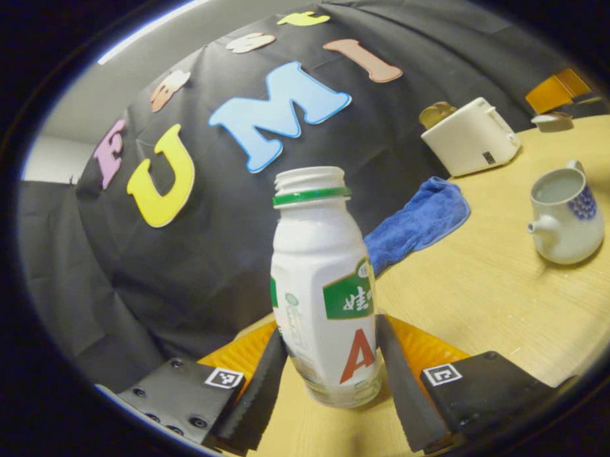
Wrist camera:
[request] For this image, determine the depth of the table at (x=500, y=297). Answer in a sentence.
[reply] Along the camera's viewing axis, the table at (x=500, y=297) is 12.6 cm out.
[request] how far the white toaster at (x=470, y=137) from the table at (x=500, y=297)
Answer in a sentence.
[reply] As the crow flies, the white toaster at (x=470, y=137) to the table at (x=500, y=297) is 38.8 cm.
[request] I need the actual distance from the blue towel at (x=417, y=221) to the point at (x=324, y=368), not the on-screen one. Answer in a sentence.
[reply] The vector from the blue towel at (x=417, y=221) to the point at (x=324, y=368) has a length of 38.6 cm.
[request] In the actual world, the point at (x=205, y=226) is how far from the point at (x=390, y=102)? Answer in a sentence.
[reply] The direct distance between the point at (x=205, y=226) and the point at (x=390, y=102) works out to 71.0 cm.
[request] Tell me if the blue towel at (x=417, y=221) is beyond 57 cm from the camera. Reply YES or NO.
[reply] NO
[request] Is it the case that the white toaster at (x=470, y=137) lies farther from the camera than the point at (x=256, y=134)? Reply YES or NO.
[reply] NO
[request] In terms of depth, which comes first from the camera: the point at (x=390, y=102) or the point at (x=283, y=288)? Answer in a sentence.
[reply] The nearer to the camera, of the point at (x=390, y=102) and the point at (x=283, y=288), is the point at (x=283, y=288).
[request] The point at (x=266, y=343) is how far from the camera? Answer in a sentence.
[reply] The depth at the point at (x=266, y=343) is 10.4 cm.
